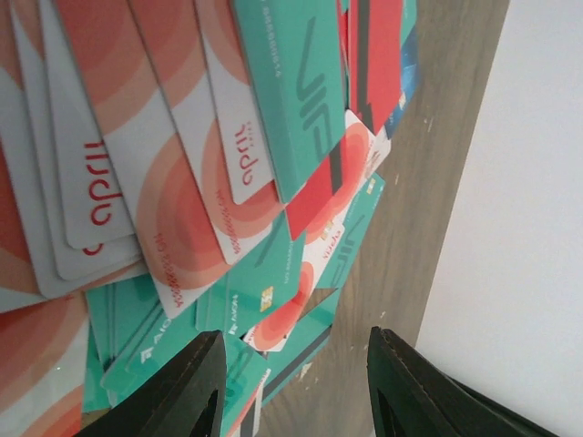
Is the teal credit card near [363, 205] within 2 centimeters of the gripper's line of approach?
No
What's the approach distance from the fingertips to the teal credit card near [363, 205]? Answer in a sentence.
It's 15.7 centimeters.
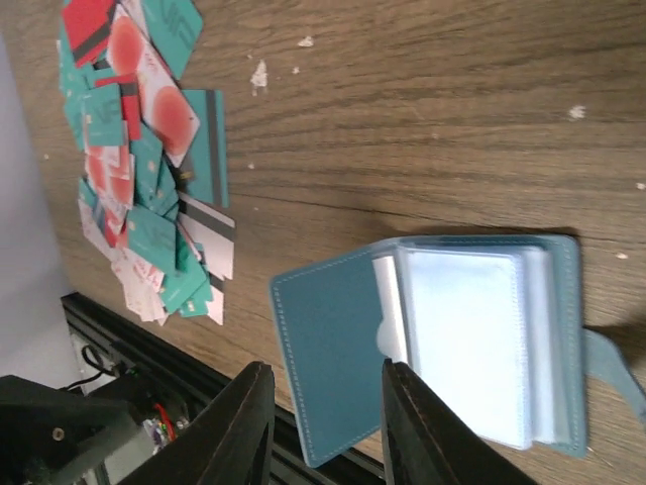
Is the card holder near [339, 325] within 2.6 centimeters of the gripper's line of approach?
No
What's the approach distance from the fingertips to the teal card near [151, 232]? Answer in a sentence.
It's 26.6 centimeters.
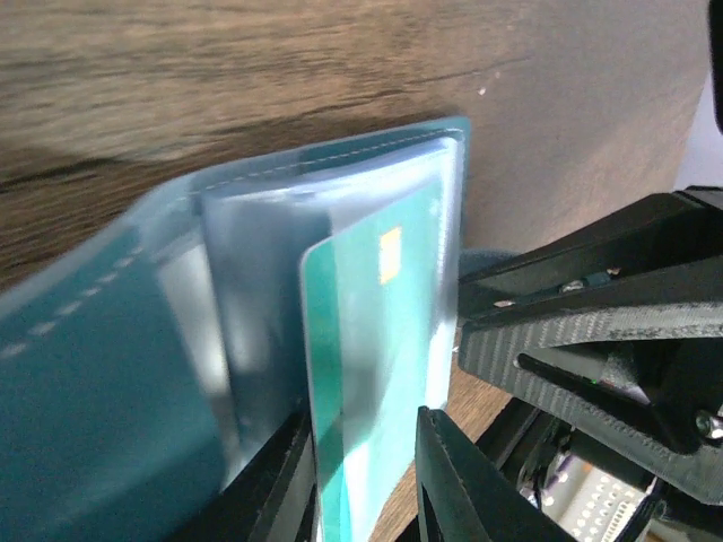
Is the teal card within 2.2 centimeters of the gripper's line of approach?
No
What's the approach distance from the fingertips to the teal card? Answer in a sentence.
It's 0.8 centimeters.
